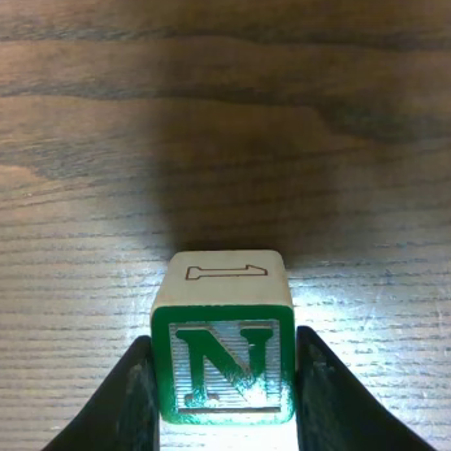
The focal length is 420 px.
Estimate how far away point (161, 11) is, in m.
0.105
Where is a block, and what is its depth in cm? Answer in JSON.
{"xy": [221, 313], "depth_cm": 9.0}
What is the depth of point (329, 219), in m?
0.112
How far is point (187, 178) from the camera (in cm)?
11.4
